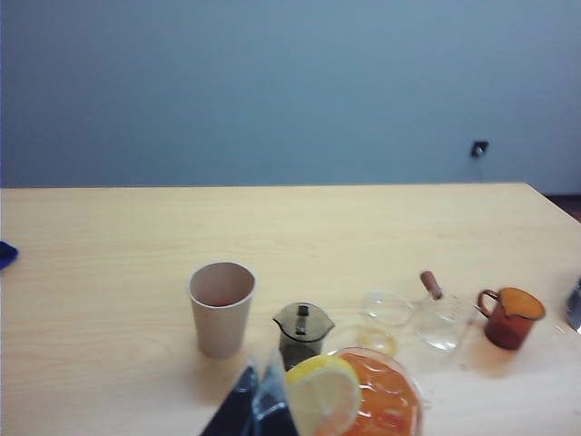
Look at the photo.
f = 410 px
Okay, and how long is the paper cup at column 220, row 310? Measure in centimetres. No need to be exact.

11 cm

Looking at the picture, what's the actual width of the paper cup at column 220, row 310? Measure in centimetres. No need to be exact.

6 cm

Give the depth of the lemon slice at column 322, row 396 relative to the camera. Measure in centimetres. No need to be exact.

22 cm

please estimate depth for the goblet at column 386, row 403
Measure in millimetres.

243 mm

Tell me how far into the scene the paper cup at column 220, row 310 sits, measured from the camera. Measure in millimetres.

423 mm

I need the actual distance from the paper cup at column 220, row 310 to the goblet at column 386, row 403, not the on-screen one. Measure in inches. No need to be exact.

9 in

